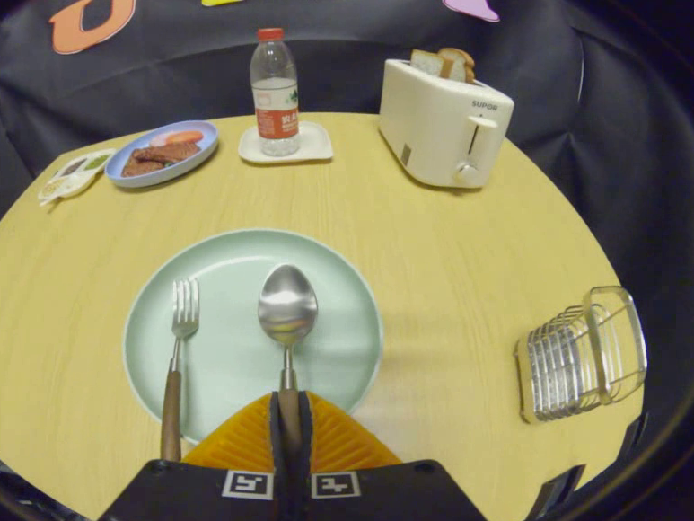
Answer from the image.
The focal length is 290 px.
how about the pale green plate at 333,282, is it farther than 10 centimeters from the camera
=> yes
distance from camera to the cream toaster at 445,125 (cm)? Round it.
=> 30 centimeters
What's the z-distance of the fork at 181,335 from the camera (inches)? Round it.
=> 8 inches
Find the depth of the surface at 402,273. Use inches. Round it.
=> 11 inches
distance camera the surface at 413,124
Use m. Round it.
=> 0.33 meters
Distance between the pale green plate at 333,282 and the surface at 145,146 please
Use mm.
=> 471 millimeters
